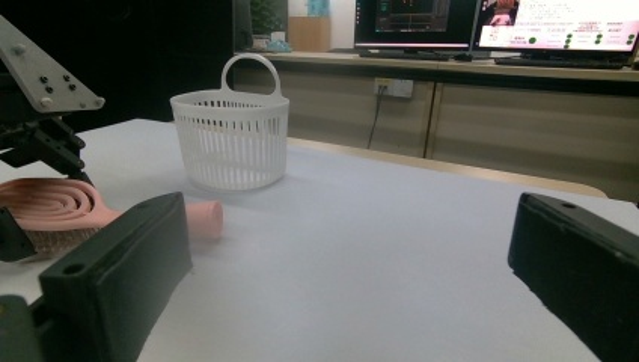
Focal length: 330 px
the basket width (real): 12 centimetres
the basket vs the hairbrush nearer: The hairbrush
